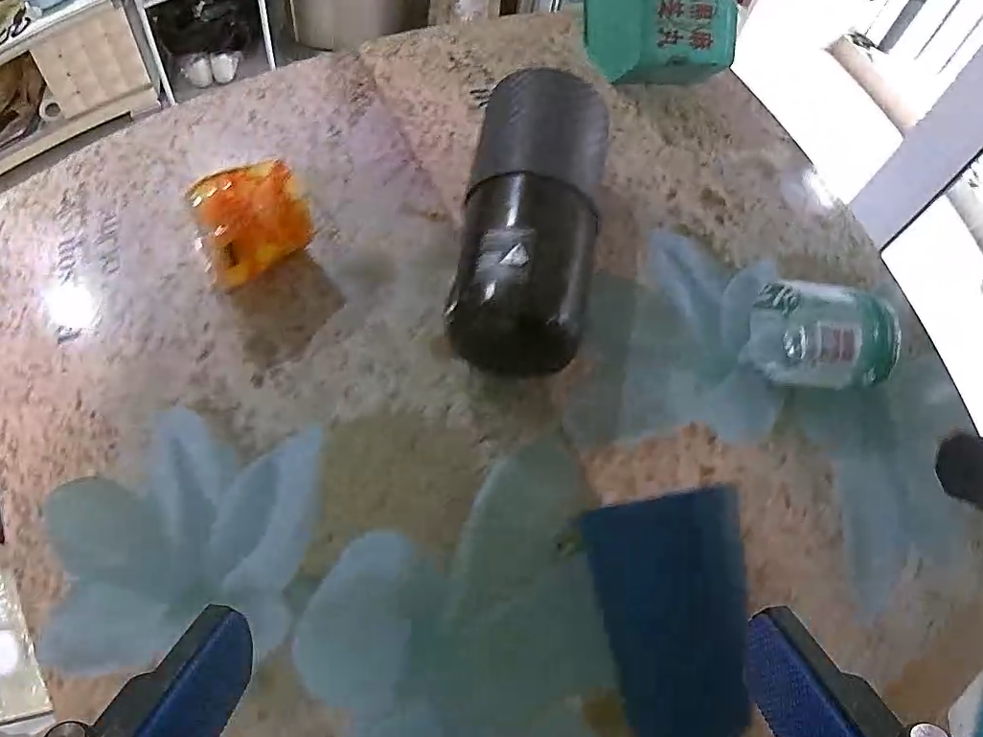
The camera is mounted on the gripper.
Depth-wise, which is further back, the black cylinder at x=529, y=243 or the green box at x=658, y=23?
(a) the green box (b) the black cylinder
a
Determine the physical width of the black cylinder at x=529, y=243.
(a) 39 millimetres (b) 70 millimetres
b
Next: the orange block at x=251, y=219 or the granite table at x=366, y=267, which is closer to the camera?
(a) the granite table (b) the orange block
b
Camera-to-dark blue cup at x=668, y=617 range?
(a) 121 millimetres (b) 63 millimetres (c) 452 millimetres (d) 234 millimetres
d
